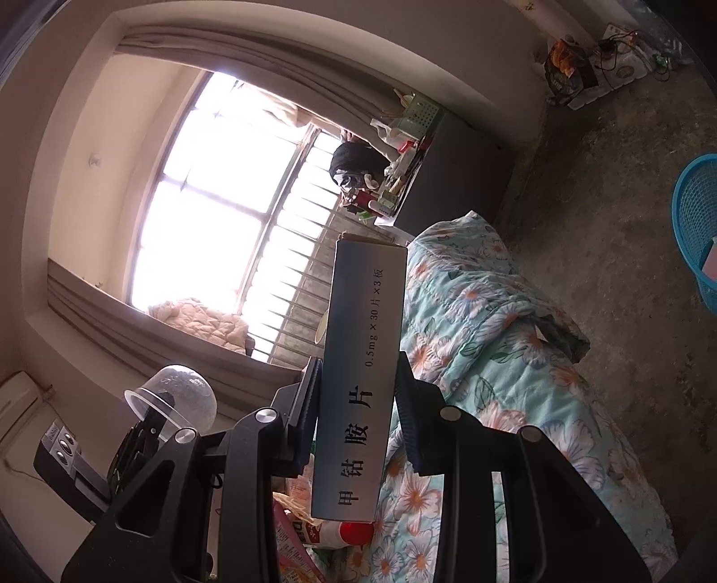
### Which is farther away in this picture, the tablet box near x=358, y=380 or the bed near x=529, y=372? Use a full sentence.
Of the tablet box near x=358, y=380 and the bed near x=529, y=372, the camera is farther from the bed.

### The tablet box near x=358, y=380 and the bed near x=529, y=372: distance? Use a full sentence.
The real-world distance between the tablet box near x=358, y=380 and the bed near x=529, y=372 is approximately 0.16 meters.

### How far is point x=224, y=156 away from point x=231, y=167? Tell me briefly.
The distance from point x=224, y=156 to point x=231, y=167 is 0.15 meters.

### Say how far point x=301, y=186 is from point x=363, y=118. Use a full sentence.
A string stretched from point x=301, y=186 to point x=363, y=118 would measure 1.18 meters.

